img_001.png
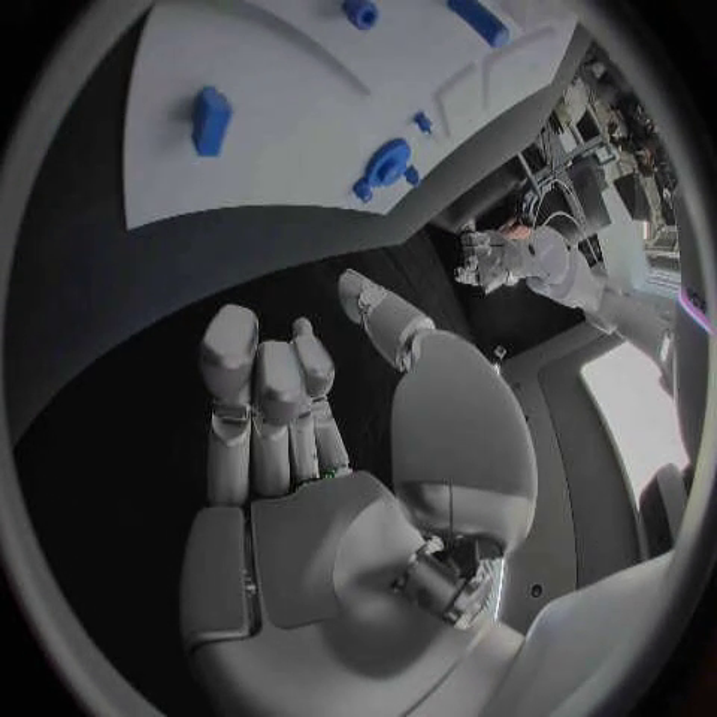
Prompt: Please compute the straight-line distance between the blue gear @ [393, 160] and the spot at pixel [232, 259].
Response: around 7.9 inches

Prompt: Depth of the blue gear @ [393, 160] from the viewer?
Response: around 7.1 inches

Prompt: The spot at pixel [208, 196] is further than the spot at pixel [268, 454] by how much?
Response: around 1.0 inches

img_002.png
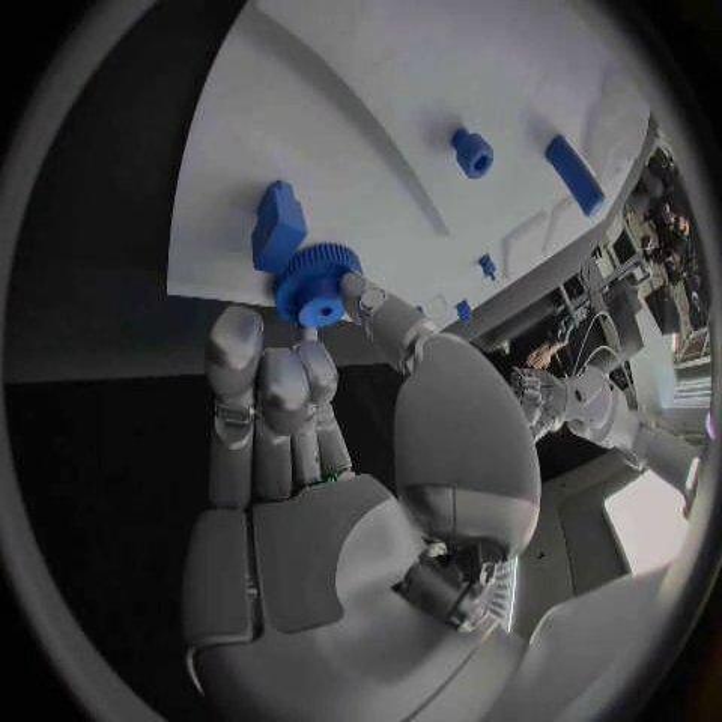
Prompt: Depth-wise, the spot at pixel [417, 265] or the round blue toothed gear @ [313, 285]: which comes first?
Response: the round blue toothed gear @ [313, 285]

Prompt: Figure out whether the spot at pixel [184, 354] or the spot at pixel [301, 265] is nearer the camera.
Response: the spot at pixel [301, 265]

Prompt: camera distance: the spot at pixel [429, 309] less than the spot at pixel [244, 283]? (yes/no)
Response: no

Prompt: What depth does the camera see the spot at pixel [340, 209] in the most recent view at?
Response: around 3.7 inches

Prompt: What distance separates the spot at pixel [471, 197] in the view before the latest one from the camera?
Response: around 44.6 inches

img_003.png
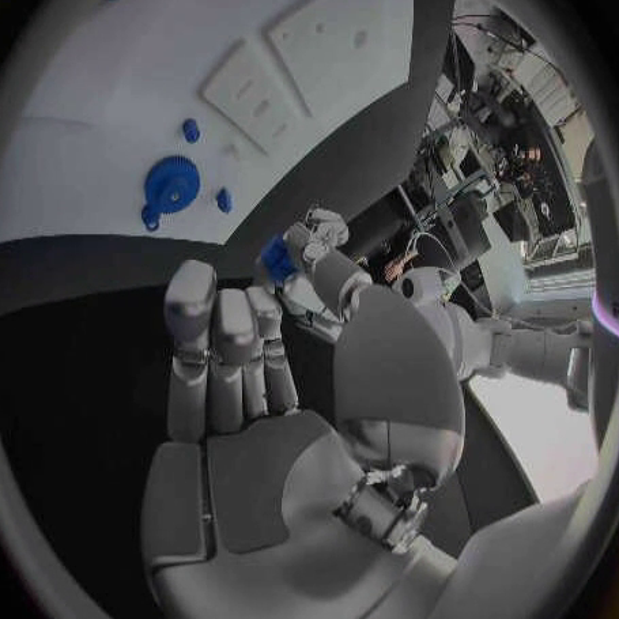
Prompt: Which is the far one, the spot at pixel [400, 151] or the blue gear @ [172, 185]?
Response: the spot at pixel [400, 151]

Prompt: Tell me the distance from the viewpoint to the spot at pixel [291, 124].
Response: around 6.8 inches

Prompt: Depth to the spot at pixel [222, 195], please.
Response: around 7.9 inches

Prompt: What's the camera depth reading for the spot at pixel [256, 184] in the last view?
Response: around 9.3 inches

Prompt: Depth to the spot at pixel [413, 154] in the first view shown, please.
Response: around 8.4 inches

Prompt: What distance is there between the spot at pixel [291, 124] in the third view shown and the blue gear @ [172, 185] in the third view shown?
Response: around 5.6 inches

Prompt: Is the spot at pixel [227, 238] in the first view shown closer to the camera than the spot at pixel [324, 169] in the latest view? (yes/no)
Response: yes

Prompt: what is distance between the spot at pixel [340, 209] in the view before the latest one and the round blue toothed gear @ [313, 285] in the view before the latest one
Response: around 1.5 inches

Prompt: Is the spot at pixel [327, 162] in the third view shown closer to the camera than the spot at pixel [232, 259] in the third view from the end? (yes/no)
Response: no

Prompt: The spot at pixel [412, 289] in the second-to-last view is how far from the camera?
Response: around 7.5 inches

